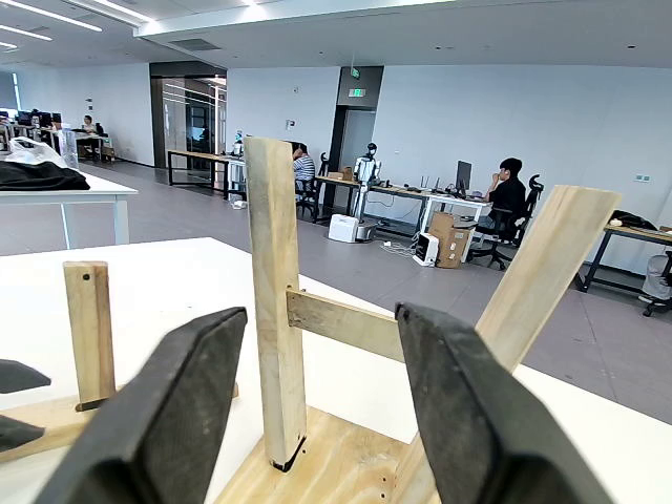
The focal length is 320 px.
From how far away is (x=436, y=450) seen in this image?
72 millimetres

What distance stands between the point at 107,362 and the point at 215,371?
210 mm

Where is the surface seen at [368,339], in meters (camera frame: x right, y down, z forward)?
(0.023, 0.036, 0.193)

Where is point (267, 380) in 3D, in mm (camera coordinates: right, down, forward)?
(-39, 63, 200)

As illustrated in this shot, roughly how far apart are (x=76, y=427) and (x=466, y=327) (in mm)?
288

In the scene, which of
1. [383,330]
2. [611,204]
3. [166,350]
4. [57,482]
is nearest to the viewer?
[57,482]

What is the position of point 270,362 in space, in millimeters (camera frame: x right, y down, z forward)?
(-37, 51, 196)

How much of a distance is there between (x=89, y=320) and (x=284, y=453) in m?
0.16

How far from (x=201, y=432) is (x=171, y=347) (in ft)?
0.07

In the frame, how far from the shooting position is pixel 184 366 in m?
0.07

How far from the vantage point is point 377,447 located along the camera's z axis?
24.3cm

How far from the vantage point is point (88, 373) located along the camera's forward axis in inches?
9.04

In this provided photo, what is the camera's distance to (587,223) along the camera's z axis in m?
0.14

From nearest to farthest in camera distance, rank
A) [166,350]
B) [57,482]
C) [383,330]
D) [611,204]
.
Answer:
1. [57,482]
2. [166,350]
3. [611,204]
4. [383,330]

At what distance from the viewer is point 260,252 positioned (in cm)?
17.8

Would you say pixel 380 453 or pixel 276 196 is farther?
pixel 380 453

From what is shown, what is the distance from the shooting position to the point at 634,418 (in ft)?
1.18

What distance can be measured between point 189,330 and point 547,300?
0.15 metres

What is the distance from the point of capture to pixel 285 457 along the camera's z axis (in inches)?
8.38

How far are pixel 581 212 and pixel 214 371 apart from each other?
15.5cm

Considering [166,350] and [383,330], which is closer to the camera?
[166,350]

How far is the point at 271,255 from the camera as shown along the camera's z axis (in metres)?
0.18

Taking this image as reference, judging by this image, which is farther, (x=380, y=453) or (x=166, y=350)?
(x=380, y=453)
